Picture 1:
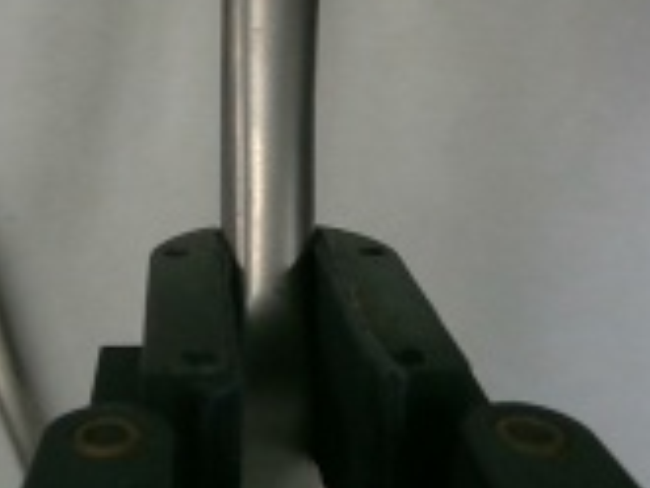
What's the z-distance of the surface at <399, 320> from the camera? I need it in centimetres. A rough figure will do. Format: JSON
{"answer_cm": 8}
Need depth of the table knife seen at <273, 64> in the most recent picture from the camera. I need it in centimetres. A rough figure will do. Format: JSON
{"answer_cm": 9}
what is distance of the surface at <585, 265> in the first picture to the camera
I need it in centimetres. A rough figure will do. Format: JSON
{"answer_cm": 16}
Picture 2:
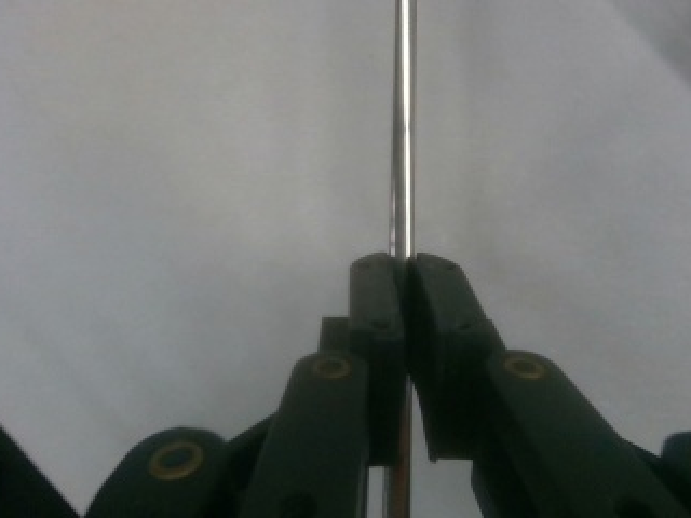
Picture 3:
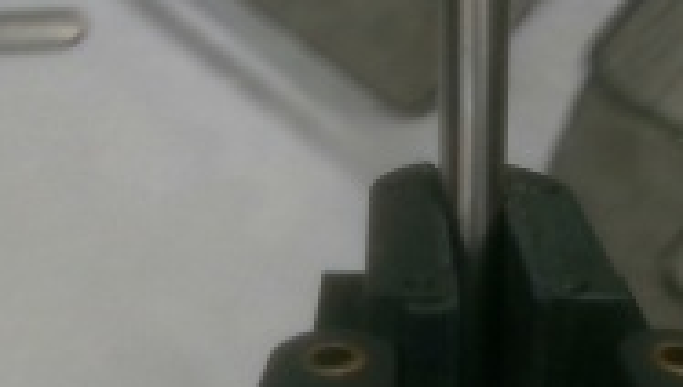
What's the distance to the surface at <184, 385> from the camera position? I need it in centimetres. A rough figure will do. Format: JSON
{"answer_cm": 19}
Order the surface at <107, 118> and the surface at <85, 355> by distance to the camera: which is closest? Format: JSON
{"answer": "surface at <85, 355>"}
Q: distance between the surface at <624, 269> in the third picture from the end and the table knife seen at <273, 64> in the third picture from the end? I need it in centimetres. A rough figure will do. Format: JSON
{"answer_cm": 9}
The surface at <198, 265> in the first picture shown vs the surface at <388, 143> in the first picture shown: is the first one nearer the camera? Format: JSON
{"answer": true}
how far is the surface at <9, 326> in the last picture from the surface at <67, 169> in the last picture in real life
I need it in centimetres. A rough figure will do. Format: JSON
{"answer_cm": 4}
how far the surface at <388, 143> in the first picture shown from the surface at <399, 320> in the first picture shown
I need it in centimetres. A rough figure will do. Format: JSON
{"answer_cm": 8}
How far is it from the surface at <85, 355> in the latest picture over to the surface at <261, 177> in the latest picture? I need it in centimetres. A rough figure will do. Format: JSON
{"answer_cm": 6}
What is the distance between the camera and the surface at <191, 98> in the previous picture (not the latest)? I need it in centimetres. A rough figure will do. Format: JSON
{"answer_cm": 14}
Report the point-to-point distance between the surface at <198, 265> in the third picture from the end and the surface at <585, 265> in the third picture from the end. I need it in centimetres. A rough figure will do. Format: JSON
{"answer_cm": 9}
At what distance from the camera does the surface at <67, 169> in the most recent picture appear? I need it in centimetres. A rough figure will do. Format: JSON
{"answer_cm": 22}
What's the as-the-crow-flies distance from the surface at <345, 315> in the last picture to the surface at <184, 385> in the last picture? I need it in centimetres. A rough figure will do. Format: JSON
{"answer_cm": 12}
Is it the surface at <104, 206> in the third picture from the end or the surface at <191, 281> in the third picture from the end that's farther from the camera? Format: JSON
{"answer": "surface at <104, 206> in the third picture from the end"}
